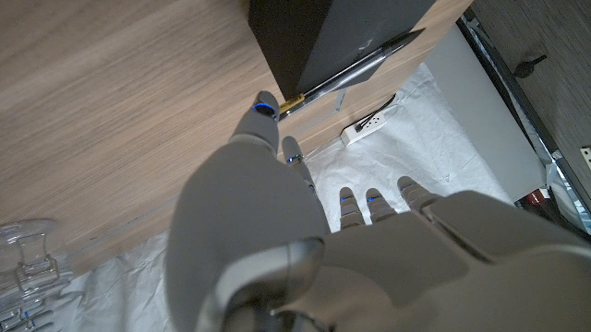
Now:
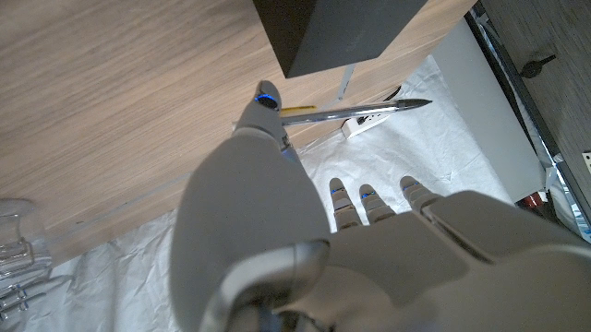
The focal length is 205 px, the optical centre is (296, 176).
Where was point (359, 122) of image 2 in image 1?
[357, 129]
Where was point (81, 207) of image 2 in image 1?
[96, 223]
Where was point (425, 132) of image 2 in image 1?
[421, 136]
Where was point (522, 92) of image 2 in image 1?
[516, 92]
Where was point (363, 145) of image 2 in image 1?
[362, 151]
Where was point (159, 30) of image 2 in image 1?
[176, 68]
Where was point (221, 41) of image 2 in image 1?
[228, 71]
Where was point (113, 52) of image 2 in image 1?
[137, 88]
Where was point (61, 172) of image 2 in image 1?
[82, 193]
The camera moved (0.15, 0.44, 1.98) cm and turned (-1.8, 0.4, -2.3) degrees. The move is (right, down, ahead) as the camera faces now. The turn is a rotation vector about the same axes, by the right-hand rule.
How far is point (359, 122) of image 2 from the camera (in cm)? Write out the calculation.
Match in image 1: (357, 129)
Lens distortion: small
Corrected for the turn = (357, 129) rotated by (1.8, -0.4, 2.3) degrees = (358, 125)
Shift in y = 125 − 122 = 3 px, too small to triangulate
Depth ≈ 64.7 cm
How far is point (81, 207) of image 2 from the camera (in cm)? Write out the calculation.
Match in image 1: (96, 223)
Lens distortion: small
Corrected for the turn = (96, 223) rotated by (1.8, -0.4, 2.3) degrees = (93, 208)
Shift in x = 93 − 81 = 12 px
Pixels from centre = 93 − 296 = -203 px
Depth = (focal length × move right − pixels from centre × move ahead) ÷ shift = (205 × 0.15 − (-203) × 1.98) ÷ 12 = (30.75 − (-401.94)) ÷ 12 = 432.69 ÷ 12 = 36.1 cm
